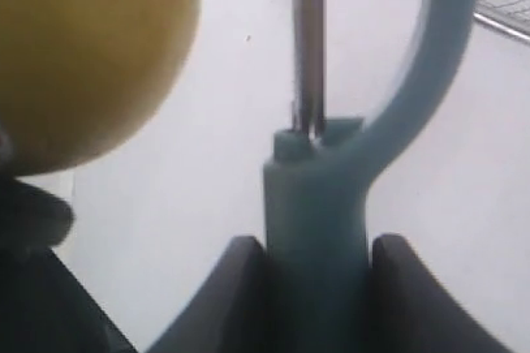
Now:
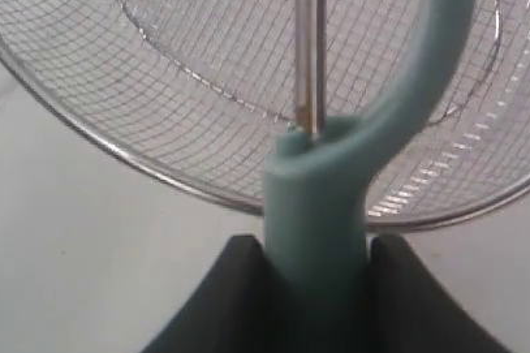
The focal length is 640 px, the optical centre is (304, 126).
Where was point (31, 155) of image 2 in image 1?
[351, 29]
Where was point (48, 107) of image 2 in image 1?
out of view
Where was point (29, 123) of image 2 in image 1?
out of view
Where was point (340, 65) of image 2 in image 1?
out of view
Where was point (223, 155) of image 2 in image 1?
out of view
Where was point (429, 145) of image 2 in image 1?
out of view
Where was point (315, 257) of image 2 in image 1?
moved
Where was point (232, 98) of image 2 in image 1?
out of view
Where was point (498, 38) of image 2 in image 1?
out of view
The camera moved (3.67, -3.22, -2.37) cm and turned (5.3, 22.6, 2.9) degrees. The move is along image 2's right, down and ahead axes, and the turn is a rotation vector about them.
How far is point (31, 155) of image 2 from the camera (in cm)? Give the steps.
In image 1: (351, 29)
Lens distortion: small
Without the rotation = (351, 29) rotated by (-5.3, -22.6, -2.9) degrees = (88, 90)
Disparity in y = 90 − 155 = -65 px
Pixels from centre = 90 − 126 = -36 px
Depth = (focal length × move down − pixels from centre × move ahead) / disparity = (640 × (-3.22) − (-36) × (-2.37)) / (-65) = (-2060.8 − 85.32) / (-65) = -2146.12 / (-65) = 33.0 cm
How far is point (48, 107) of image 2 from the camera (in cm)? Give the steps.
In image 1: out of view, so can't triangulate
Depth ≈ 27.2 cm
